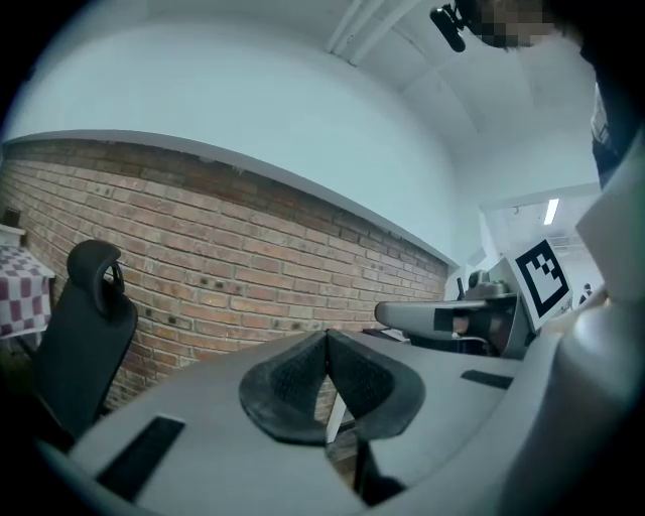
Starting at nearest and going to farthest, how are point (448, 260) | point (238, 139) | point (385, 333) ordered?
point (238, 139)
point (385, 333)
point (448, 260)

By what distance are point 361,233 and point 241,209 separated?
1.977 feet

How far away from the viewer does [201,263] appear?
0.475m

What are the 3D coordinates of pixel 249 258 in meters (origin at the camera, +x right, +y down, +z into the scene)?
(-0.295, 0.008, 0.561)

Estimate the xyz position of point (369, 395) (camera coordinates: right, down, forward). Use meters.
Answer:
(0.023, 0.072, 0.061)

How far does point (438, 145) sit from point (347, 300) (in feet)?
6.462

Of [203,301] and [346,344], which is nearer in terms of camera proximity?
[346,344]

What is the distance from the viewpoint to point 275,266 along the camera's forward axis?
60.7 cm

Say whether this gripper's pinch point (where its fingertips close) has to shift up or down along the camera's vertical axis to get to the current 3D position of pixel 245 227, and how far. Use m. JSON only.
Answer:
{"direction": "up", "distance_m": 0.170}

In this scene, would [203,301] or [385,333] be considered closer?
[203,301]

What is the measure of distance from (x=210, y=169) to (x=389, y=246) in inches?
40.47

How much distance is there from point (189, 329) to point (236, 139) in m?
0.724

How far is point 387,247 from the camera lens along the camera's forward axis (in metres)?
0.913

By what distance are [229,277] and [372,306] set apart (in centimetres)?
74.5

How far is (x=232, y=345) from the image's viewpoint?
0.505 m

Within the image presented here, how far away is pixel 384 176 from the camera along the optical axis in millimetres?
733

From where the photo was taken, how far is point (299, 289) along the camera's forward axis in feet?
2.128

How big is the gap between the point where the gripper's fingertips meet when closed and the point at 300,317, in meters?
0.589

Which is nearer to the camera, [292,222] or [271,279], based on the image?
[271,279]

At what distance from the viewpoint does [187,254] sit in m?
0.453

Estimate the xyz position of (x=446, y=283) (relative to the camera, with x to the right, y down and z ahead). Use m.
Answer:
(1.299, 0.289, 1.348)

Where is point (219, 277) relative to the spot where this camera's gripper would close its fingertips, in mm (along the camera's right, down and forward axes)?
(-406, 27, 395)

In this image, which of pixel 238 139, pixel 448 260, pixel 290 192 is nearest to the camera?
pixel 238 139

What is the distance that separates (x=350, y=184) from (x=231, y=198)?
0.501 metres

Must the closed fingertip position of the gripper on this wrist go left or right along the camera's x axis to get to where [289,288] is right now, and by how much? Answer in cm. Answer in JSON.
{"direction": "left", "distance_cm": 15.6}

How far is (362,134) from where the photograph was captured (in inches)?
26.75

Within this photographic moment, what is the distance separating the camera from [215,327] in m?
0.483
